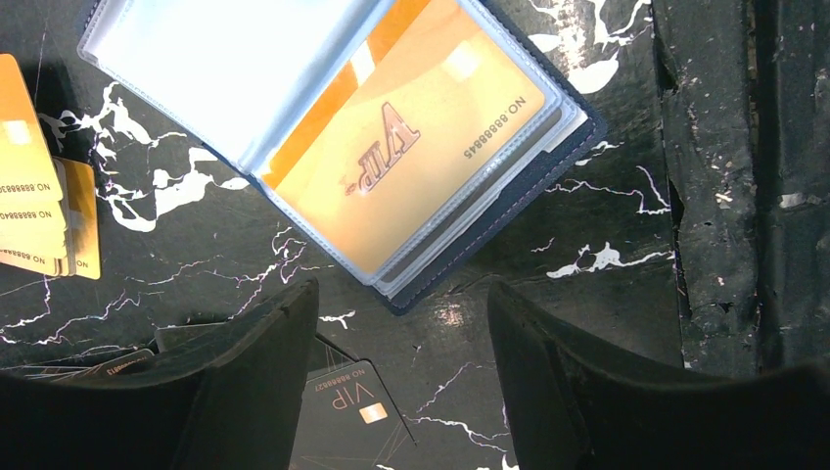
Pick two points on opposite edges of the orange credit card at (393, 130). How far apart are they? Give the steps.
Physical size ≈ 8.6 cm
Endpoints: (306, 219), (488, 35)
Size in pixels = √((488 − 306)² + (219 − 35)²) = 259 px
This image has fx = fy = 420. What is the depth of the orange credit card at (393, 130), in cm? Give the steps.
Distance = focal length × physical size ÷ size in pixels = 420 × 8.6 ÷ 259 = 13.9 cm
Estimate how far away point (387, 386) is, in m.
0.19
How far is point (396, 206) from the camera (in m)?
0.15
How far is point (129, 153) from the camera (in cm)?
16.9
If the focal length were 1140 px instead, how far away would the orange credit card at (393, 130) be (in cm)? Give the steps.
Distance = focal length × physical size ÷ size in pixels = 1140 × 8.6 ÷ 259 = 37.9 cm
